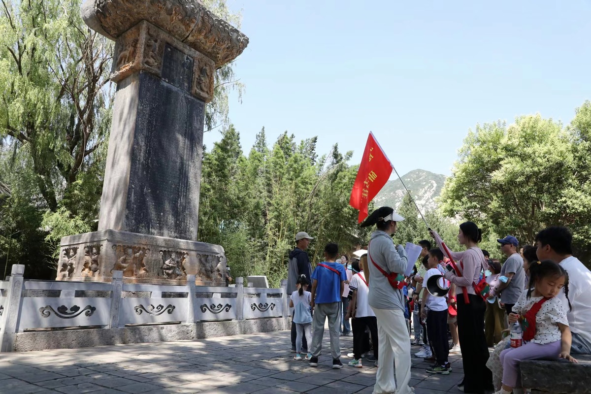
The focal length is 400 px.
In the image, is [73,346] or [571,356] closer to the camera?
[571,356]

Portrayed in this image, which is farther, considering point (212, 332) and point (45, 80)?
point (45, 80)

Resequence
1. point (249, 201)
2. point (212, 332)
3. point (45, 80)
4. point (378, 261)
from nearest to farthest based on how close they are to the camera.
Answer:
point (378, 261) < point (212, 332) < point (45, 80) < point (249, 201)

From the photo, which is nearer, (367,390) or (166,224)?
(367,390)

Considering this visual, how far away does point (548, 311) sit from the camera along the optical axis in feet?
8.52

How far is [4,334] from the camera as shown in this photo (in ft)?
16.1

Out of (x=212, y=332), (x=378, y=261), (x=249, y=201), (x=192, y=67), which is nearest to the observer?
(x=378, y=261)

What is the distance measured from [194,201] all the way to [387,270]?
19.7 feet

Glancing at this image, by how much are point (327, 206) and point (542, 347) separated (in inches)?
747

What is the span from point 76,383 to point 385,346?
283 centimetres

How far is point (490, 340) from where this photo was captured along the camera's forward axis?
654 centimetres

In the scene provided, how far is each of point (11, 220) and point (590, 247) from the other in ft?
83.0

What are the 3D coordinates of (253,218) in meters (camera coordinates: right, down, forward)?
(-2.06, 1.08, 19.89)

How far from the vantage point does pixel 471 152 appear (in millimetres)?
20484

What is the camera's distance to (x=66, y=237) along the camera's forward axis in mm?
8195

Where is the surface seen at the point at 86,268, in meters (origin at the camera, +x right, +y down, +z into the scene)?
(-3.76, 1.28, 7.23)

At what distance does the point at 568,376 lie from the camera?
230 centimetres

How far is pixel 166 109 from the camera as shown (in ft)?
27.9

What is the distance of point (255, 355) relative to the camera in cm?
554

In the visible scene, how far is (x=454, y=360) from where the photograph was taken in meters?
5.62

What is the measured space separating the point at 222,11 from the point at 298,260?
14.4m

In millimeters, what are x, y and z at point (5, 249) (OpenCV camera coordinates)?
(-11107, 2029, 15398)

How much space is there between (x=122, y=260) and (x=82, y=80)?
11.1m
